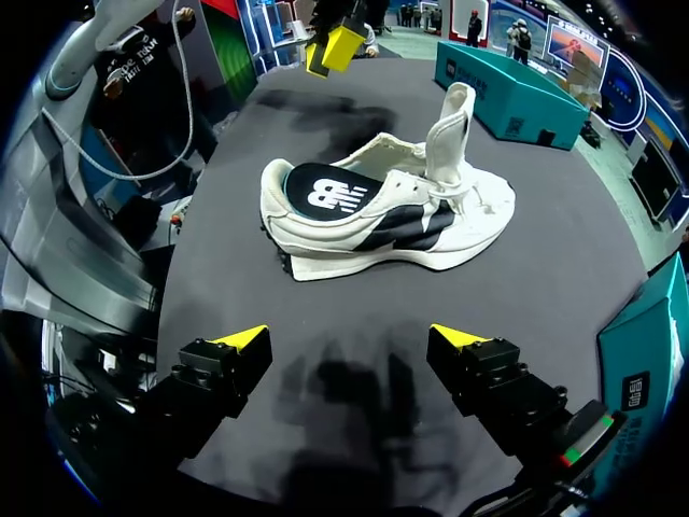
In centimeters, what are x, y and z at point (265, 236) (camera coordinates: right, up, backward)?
(-10.8, 1.5, -27.9)

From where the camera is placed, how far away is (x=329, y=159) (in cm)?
34.4

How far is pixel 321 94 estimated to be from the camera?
1.651 feet

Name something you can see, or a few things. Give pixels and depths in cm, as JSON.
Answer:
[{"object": "sneaker", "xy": [377, 210], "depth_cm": 17.2}]

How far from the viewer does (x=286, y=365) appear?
199 millimetres

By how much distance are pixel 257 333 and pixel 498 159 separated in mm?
434

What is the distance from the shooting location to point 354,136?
0.375 metres

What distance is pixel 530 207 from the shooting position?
0.879ft

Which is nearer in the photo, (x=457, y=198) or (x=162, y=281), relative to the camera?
(x=457, y=198)

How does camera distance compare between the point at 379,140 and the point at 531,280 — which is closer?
the point at 379,140

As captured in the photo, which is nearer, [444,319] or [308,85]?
[444,319]

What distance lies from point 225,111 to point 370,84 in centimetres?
264.0

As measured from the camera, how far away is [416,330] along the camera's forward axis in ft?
0.678

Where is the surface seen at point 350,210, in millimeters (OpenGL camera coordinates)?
(1, 33, -198)

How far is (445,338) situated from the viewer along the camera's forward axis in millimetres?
85

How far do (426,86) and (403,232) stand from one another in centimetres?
56.7

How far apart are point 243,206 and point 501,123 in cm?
49.3

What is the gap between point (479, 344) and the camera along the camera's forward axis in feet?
0.232
